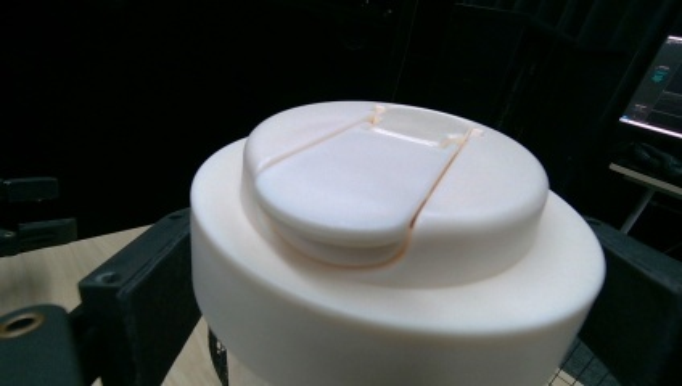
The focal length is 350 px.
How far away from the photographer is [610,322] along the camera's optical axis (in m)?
0.072

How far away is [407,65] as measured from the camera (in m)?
1.523

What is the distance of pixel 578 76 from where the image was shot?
4.395 ft

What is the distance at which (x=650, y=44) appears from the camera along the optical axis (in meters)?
1.299

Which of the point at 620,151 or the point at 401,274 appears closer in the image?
the point at 401,274

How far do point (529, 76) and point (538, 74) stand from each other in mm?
41

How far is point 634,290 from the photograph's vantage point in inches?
2.63

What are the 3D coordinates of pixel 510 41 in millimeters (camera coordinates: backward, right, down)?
(-1342, 658, -587)

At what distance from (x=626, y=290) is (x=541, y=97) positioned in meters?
1.667

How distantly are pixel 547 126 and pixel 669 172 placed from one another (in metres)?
0.446

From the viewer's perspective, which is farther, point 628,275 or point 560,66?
point 560,66

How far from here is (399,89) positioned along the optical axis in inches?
62.28

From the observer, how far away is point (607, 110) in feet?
4.234

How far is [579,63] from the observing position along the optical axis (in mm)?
1336

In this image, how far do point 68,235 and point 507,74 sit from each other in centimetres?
148.9

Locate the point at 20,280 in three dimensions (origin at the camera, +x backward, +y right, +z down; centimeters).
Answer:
(-39.2, -36.1, 9.9)

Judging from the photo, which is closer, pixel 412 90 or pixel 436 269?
pixel 436 269
